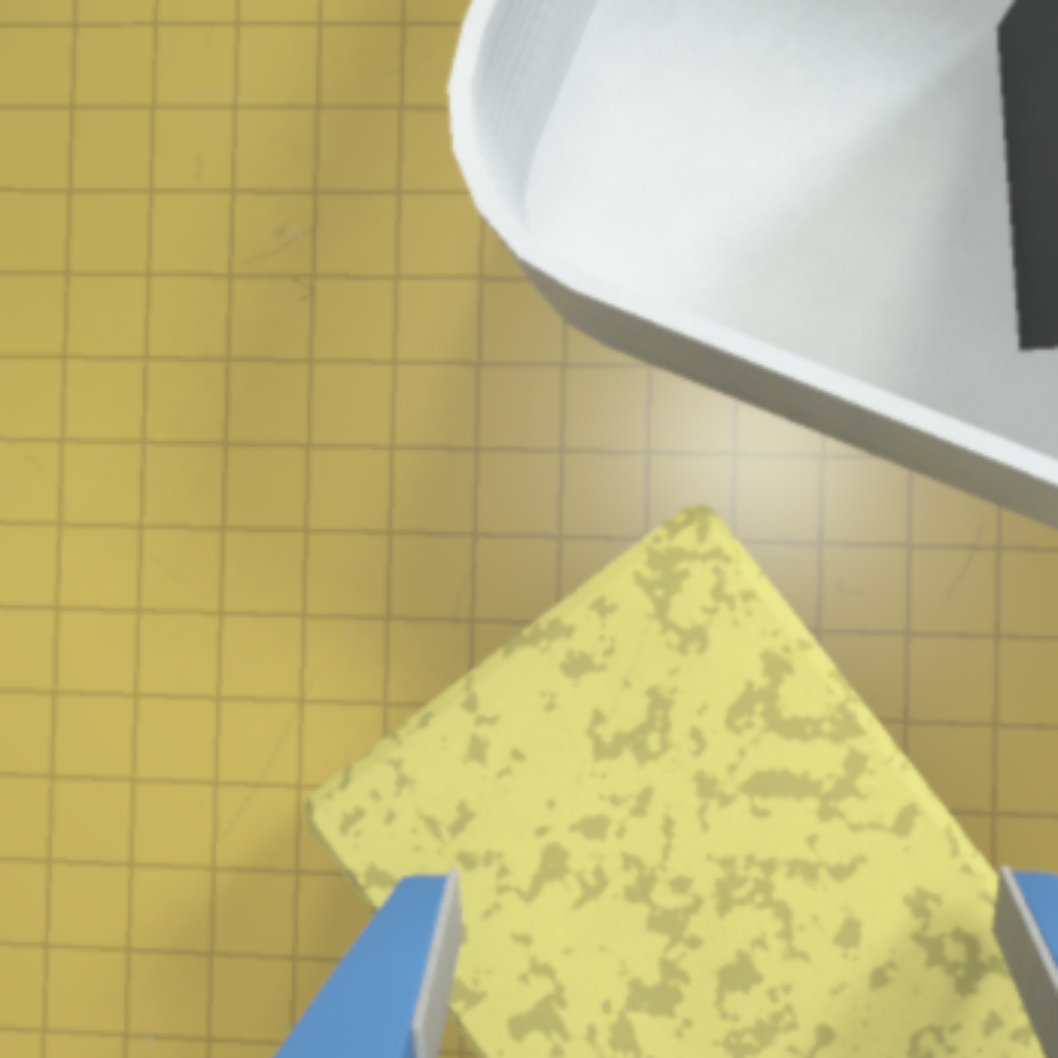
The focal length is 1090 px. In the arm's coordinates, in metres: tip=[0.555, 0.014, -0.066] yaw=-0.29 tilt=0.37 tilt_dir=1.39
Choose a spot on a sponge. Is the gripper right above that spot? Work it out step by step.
Sponge: pixel (682, 843)
Going straight down, the gripper lands at: (725, 880)
Gap right in the picture ≈ -0.006 m
Gap up in the picture ≈ 0.005 m
Picture right, in the arm's axes = (cos(yaw), sin(yaw)) = (cos(-0.29), sin(-0.29)) = (0.958, -0.286)
Picture up, in the arm's axes = (-sin(yaw), cos(yaw)) = (0.286, 0.958)
Move = gap right * picture right + gap up * picture up = -0.006 * (0.958, -0.286) + 0.005 * (0.286, 0.958) = (-0.004, 0.007) m
Target = tip + move = (0.555, 0.014) + (-0.004, 0.007) = (0.551, 0.021) m
Distance to move = sqrt((-0.004)^2 + 0.007^2) = 0.008 m
Lined up (within 0.02 m)? 0.008 < 0.02, so yes
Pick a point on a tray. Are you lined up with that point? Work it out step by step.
Tray: pixel (880, 241)
Going straight down, the gripper lands at: (725, 880)
Gap right in the picture ≈ 0.027 m
Gap up in the picture ≈ 0.092 m
Picture right, in the arm's axes = (cos(yaw), sin(yaw)) = (cos(-0.29), sin(-0.29)) = (0.958, -0.286)
Picture up, in the arm's axes = (-sin(yaw), cos(yaw)) = (0.286, 0.958)
Move = gap right * picture right + gap up * picture up = 0.027 * (0.958, -0.286) + 0.092 * (0.286, 0.958) = (0.052, 0.080) m
Target = tip + move = (0.555, 0.014) + (0.052, 0.080) = (0.607, 0.094) m
Distance to move = sqrt(0.052^2 + 0.080^2) = 0.095 m
Lined up (within 0.02 m)? 0.095 >= 0.02, so no
